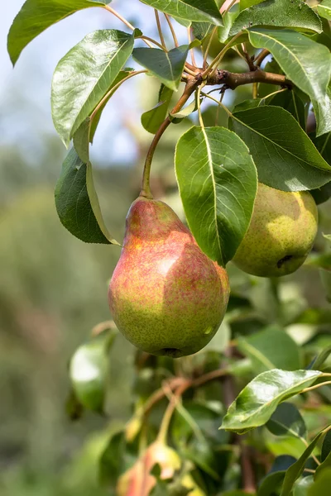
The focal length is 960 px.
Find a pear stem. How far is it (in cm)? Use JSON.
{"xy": [160, 134], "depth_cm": 56.1}
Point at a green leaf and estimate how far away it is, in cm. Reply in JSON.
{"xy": [216, 189], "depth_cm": 52.1}
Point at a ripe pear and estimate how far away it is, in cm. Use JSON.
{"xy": [165, 284], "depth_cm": 52.9}
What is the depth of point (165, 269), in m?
0.537
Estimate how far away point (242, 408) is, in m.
0.526
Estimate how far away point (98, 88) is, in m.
0.509
